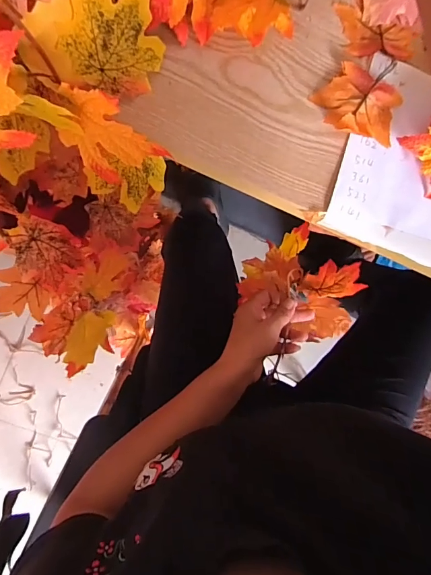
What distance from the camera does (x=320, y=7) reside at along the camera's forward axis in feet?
1.251

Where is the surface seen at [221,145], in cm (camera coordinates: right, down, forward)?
(0.5, -13.5, 36.8)

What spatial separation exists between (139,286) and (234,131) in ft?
1.635

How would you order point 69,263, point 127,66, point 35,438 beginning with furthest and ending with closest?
point 35,438 > point 69,263 > point 127,66

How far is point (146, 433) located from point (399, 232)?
1.094 feet

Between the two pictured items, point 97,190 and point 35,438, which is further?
point 35,438

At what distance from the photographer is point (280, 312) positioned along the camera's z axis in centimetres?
46.1

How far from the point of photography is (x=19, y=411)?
1.076 meters

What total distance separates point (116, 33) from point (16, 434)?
1091 mm

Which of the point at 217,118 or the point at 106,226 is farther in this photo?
the point at 106,226

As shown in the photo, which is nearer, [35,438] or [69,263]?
[69,263]

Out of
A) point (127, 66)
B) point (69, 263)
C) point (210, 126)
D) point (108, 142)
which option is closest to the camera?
point (108, 142)

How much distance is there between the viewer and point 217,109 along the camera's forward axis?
1.204 ft

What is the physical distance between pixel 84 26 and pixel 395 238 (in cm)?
33.3

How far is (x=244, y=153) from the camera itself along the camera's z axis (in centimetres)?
37.1

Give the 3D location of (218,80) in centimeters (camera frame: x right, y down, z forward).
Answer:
(0.3, -19.7, 36.9)

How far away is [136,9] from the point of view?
31.1 cm

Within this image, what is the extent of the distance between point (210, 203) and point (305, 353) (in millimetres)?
523

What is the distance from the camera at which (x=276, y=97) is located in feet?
1.229

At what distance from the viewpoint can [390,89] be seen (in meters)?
0.381

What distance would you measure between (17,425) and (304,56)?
112.5 centimetres

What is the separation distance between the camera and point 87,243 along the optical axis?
47.1cm

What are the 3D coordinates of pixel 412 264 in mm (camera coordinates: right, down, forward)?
(208, -24, 409)
